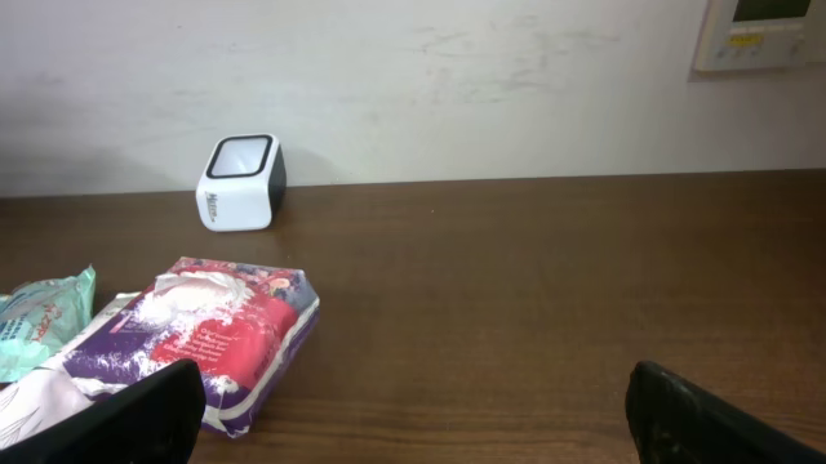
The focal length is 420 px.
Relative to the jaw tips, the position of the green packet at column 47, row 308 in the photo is higher.
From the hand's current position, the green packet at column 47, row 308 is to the left.
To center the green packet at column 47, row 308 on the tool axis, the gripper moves 11.7 inches left and 5.0 inches down.
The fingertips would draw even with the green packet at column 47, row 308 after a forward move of 8.2 inches.
